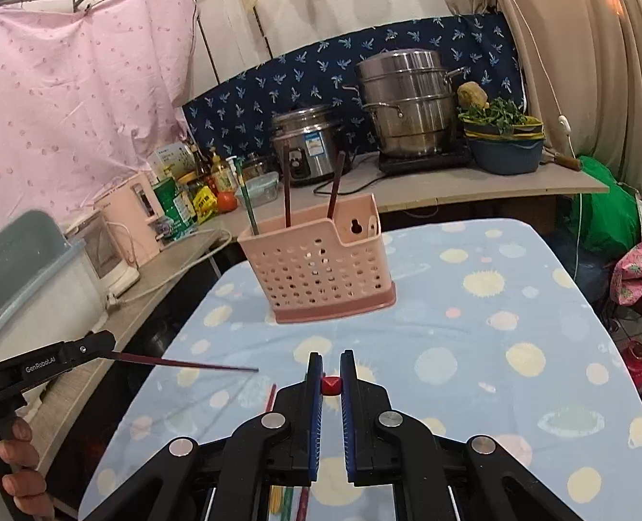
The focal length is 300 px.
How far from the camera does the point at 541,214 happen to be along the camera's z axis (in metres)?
0.670

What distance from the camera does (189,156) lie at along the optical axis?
1.258 metres

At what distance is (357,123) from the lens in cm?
113.2

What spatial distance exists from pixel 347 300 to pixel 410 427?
0.342 metres

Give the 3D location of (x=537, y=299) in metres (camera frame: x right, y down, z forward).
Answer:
(0.283, 0.044, 0.314)

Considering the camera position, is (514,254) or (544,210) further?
(544,210)

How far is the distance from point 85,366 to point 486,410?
0.611 m

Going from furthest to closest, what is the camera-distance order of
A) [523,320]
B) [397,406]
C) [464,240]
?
1. [464,240]
2. [523,320]
3. [397,406]

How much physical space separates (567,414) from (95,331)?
776 millimetres

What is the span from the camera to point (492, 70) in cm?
79.4

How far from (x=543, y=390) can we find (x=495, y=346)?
0.261 ft

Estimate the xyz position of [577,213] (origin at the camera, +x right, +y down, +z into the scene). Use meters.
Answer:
(0.762, -0.165, 0.643)

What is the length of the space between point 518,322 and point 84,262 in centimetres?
74.7

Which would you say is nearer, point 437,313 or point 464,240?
point 437,313

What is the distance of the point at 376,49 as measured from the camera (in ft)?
3.021

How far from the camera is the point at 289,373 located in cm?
35.2

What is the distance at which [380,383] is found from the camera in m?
0.296

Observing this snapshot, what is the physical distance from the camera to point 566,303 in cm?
28.9

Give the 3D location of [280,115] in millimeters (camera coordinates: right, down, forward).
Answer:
(-139, -489, 916)

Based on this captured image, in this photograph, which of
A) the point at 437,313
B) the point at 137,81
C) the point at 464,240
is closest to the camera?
the point at 437,313

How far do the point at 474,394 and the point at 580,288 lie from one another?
892 millimetres

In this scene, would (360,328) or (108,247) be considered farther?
(108,247)

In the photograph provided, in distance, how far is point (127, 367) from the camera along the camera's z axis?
2.179 ft
